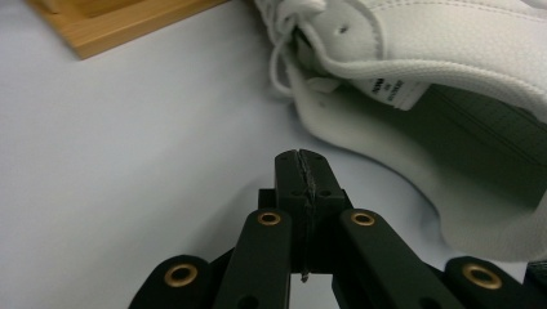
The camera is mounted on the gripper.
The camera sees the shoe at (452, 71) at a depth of 11.3 cm.
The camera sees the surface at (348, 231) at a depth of 6.8 cm.
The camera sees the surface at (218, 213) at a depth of 13.4 cm.
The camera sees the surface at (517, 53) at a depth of 10.8 cm.
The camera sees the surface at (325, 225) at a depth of 7.9 cm.
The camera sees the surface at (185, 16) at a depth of 20.5 cm.
